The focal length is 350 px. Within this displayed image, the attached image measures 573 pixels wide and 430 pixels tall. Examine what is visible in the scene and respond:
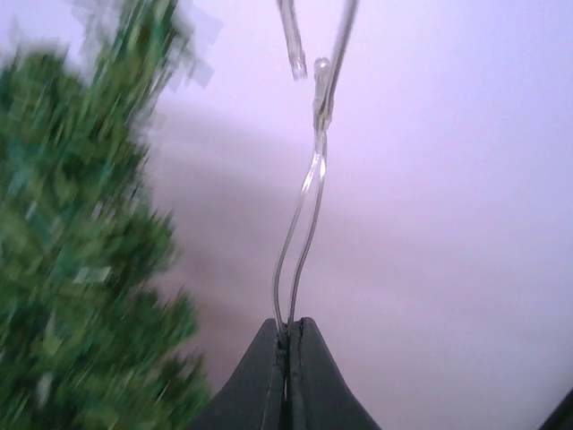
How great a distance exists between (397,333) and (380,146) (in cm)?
23.1

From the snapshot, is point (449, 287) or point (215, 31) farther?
point (449, 287)

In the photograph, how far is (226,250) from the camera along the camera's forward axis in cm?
44.1

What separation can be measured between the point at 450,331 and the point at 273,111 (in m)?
0.332

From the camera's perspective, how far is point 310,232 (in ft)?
1.343

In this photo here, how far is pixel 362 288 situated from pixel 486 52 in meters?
0.280

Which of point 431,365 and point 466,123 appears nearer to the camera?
point 466,123

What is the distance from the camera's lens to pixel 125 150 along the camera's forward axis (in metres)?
0.151

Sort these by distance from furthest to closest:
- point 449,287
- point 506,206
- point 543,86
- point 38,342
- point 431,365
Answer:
1. point 431,365
2. point 449,287
3. point 506,206
4. point 543,86
5. point 38,342

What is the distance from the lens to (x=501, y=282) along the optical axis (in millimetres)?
391

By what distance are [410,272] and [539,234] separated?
0.139 meters

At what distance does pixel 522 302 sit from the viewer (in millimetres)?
393

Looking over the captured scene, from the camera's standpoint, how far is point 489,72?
33.5cm

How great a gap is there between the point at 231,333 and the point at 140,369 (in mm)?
311

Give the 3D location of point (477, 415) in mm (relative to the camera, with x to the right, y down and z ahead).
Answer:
(246, 260, 446)

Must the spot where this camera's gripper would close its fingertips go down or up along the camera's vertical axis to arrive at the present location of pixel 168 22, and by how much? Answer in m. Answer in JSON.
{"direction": "up", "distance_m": 0.097}

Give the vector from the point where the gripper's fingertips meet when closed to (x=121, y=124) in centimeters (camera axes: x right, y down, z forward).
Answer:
(-6.8, -6.8, 4.5)

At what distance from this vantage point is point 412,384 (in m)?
0.449

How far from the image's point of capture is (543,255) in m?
0.375

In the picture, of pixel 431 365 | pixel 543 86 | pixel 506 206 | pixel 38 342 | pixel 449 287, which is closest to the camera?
pixel 38 342

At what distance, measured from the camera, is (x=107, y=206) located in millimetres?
159

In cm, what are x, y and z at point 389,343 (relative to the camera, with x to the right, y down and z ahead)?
(13.0, 16.3, 43.8)

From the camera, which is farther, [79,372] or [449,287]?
[449,287]

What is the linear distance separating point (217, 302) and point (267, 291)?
73 millimetres

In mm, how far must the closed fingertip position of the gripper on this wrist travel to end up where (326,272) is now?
336

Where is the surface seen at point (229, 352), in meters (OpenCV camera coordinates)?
(-0.079, 0.194, 0.486)

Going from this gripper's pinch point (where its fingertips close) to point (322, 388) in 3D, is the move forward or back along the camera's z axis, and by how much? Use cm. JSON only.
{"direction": "back", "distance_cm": 3.6}
